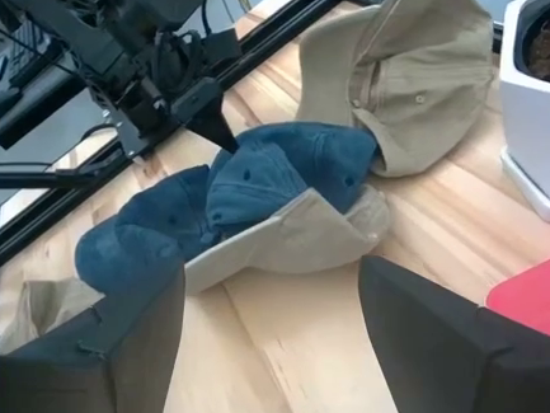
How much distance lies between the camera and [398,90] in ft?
1.383

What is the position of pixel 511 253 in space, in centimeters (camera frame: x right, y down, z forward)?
(18.6, 3.7, 34.5)

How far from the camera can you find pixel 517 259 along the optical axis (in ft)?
1.113

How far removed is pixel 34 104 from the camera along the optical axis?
0.873 metres

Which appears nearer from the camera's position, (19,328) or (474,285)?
(474,285)

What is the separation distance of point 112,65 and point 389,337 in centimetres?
55.3

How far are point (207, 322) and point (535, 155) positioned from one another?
318mm

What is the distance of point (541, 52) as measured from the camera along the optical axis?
0.935 feet

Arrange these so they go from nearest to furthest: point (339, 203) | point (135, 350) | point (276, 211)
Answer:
point (135, 350)
point (276, 211)
point (339, 203)

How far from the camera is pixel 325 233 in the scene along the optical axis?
33.1 cm

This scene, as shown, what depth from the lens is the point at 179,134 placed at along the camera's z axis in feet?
2.111

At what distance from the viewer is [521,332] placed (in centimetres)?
7.0

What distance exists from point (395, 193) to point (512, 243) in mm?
110

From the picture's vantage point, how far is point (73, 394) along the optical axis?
45mm

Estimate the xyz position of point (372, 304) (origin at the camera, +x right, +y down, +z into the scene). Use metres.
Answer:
(0.023, 0.023, 0.101)

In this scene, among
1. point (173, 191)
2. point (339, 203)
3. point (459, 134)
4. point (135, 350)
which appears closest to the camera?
point (135, 350)

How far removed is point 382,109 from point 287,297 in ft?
0.700

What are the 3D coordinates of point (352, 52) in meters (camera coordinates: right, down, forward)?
(0.080, -0.162, 0.440)

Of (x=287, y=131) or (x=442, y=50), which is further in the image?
(x=442, y=50)

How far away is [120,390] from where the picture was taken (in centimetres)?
5.9

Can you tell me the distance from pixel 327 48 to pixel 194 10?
0.145m

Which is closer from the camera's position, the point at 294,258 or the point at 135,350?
the point at 135,350

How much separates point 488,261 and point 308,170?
162mm
